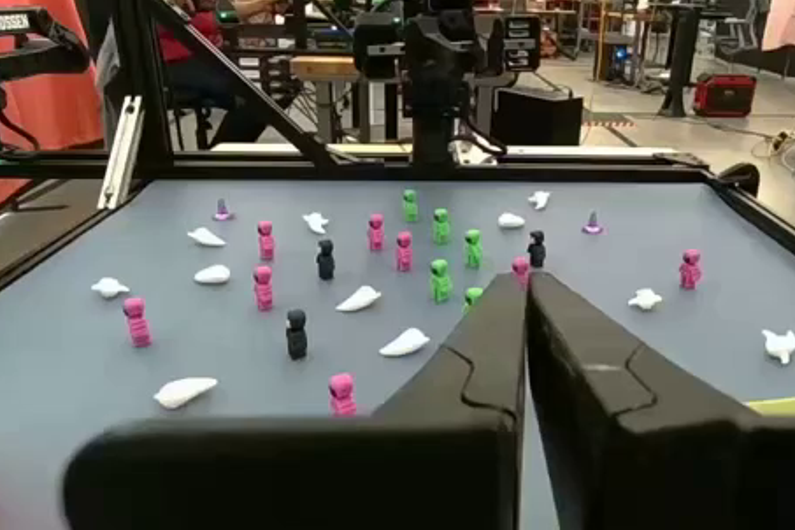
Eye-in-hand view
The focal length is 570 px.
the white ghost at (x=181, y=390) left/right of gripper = left
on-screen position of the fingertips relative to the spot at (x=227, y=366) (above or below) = above
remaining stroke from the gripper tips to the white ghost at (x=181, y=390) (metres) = 0.185
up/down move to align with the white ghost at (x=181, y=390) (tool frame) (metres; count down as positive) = 0.163
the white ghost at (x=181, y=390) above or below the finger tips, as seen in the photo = below
